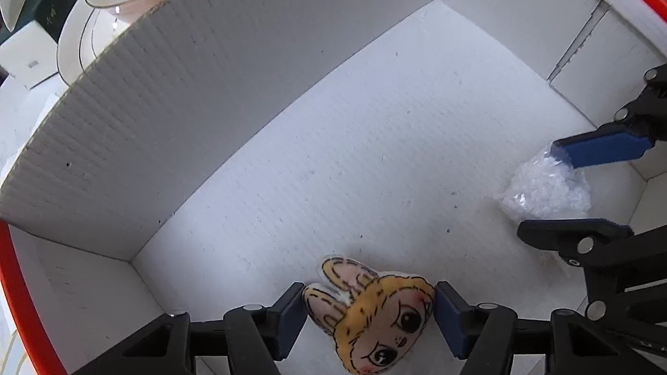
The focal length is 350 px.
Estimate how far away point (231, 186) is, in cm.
18.3
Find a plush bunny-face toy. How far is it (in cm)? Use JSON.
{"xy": [375, 316], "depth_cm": 13.1}
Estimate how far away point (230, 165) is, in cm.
18.6
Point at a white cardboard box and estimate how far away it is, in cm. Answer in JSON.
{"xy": [347, 88], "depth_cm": 19.9}
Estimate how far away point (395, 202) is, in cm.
18.1
